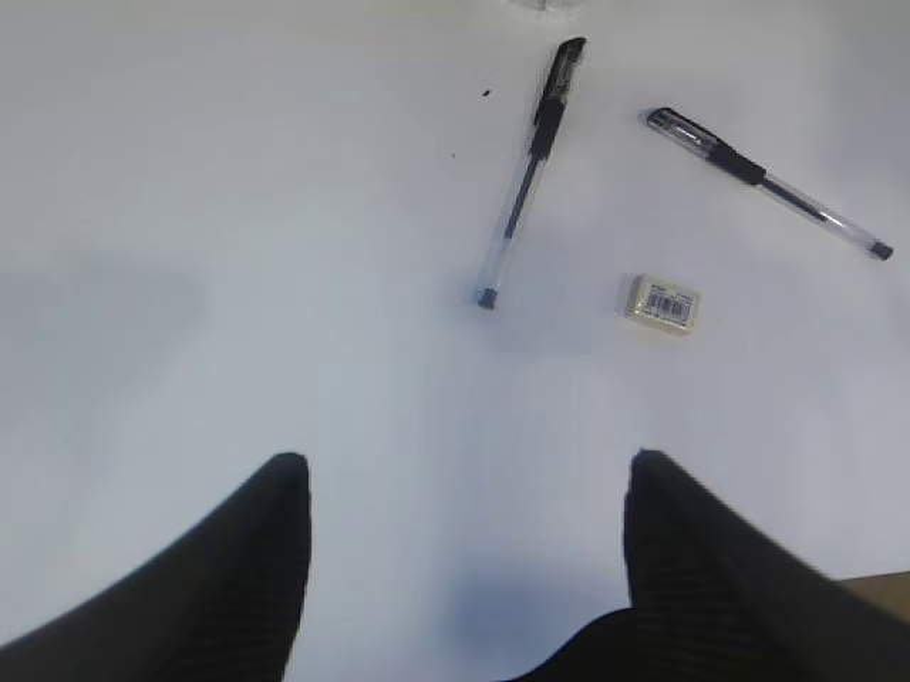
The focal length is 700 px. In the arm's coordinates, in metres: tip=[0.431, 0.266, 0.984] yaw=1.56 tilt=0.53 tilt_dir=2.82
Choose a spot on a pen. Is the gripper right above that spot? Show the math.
Pen: pixel (684, 131)
Going straight down, the gripper lands at: (382, 445)
Offset right in the picture ≈ 0.154 m
Offset up in the picture ≈ 0.164 m
Picture right, in the arm's axes = (cos(yaw), sin(yaw)) = (cos(1.56), sin(1.56)) = (0.011, 1.000)
Picture up, in the arm's axes = (-sin(yaw), cos(yaw)) = (-1.000, 0.011)
Move = offset right × picture right + offset up × picture up = 0.154 × (0.011, 1.000) + 0.164 × (-1.000, 0.011) = (-0.162, 0.156) m
Target = tip + move = (0.431, 0.266) + (-0.162, 0.156) = (0.269, 0.422) m
Distance to move = √((-0.162)² + 0.156²) = 0.225 m
Lined up (within 0.02 m)? 0.225 ≥ 0.02, so no
